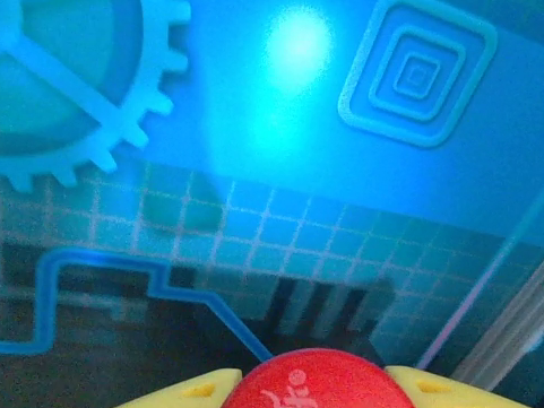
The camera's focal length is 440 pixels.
Prompt: How much distance separates the camera from the spot at (510, 346)? Round it.
Response: around 54 centimeters

Prompt: Can you tell how far the spot at (50, 300) is from the camera? Round it.
Response: around 45 centimeters

Prompt: How much distance separates the camera from the spot at (183, 309)? Round it.
Response: around 48 centimeters

Prompt: How far away from the viewer does the spot at (363, 14) sit? Round it.
Response: around 34 centimeters

Prompt: depth check: the spot at (359, 76) vs the spot at (346, 248), which is farther
Response: the spot at (346, 248)

Prompt: Quick one: depth of the spot at (540, 113)? Round it.
Response: around 40 centimeters

